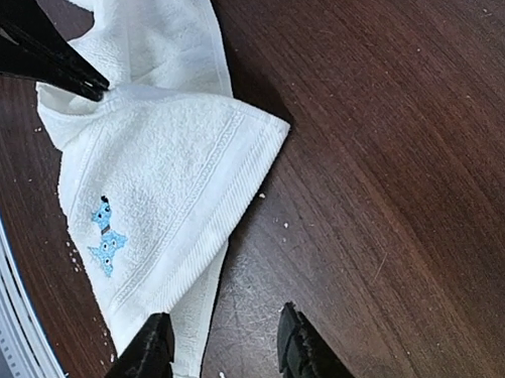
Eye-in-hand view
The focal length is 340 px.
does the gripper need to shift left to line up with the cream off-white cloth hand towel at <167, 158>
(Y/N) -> Y
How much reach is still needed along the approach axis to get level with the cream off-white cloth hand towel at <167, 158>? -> 125 mm
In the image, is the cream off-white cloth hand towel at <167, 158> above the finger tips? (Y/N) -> Y
